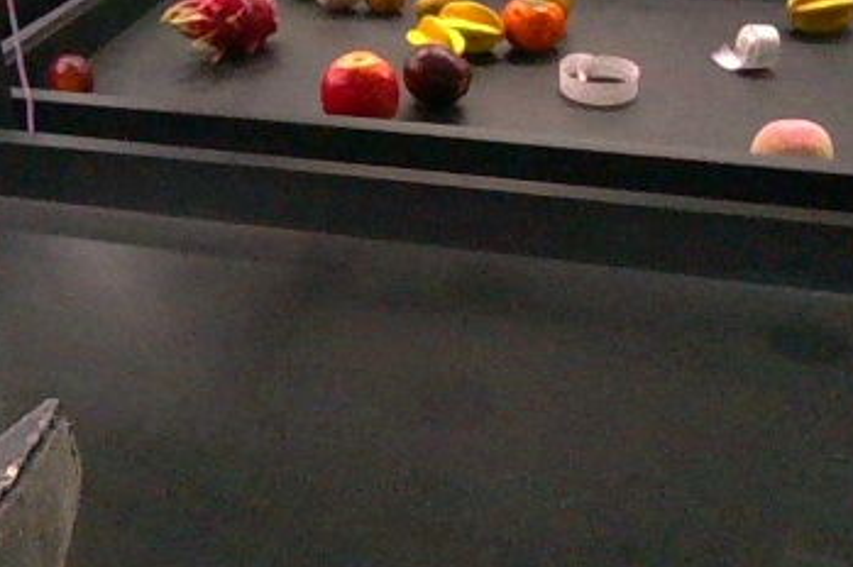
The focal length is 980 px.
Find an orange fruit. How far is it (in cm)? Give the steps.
Pixel: (534, 18)
Edges: (504, 25), (565, 25)
Size in pixels = 565 - 504 = 61 px
Actual size ~ 8.3 cm
Depth = focal length * actual size / size in pixels = 980 * 8.3 / 61 = 133.3 cm
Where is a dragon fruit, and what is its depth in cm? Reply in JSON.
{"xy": [218, 18], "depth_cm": 131.1}
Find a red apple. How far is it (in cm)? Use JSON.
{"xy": [360, 81], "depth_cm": 114.9}
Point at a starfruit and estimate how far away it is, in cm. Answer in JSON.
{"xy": [817, 3], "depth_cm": 137.0}
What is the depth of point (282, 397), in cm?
75.6
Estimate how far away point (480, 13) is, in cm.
134.7
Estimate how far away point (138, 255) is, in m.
0.929
